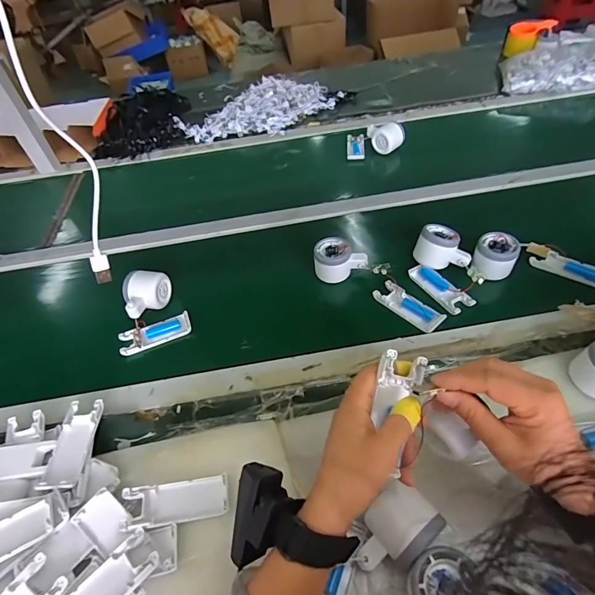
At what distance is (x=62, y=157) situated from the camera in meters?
0.97

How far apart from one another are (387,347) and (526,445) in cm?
24.9

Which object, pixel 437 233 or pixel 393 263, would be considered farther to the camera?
pixel 393 263

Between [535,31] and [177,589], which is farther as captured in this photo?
[535,31]

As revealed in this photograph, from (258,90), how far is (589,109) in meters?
0.87

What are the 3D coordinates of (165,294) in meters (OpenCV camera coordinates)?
(-0.211, -0.004, 0.602)

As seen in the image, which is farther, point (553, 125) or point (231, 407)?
point (553, 125)

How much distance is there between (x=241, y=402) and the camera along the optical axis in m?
0.48

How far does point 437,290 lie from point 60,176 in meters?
0.92

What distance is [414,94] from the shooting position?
1.13 metres

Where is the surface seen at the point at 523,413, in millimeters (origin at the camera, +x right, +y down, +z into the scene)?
(163, 84, 272)

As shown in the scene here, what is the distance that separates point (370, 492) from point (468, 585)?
0.410 feet

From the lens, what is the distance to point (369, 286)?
627mm

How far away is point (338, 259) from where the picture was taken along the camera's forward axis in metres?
0.59

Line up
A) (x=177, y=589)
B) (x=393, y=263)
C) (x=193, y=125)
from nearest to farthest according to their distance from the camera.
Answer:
(x=177, y=589)
(x=393, y=263)
(x=193, y=125)

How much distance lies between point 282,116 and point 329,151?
7.77 inches

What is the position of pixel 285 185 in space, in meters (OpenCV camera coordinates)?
(-0.027, -0.256, 0.858)

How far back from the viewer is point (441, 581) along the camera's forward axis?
12.26 inches

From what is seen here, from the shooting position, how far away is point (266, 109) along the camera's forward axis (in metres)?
0.98

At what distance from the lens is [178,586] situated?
1.147 feet

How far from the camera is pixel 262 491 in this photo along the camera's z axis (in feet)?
0.97

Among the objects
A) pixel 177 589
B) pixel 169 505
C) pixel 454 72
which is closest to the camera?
pixel 177 589

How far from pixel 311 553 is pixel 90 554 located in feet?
0.78
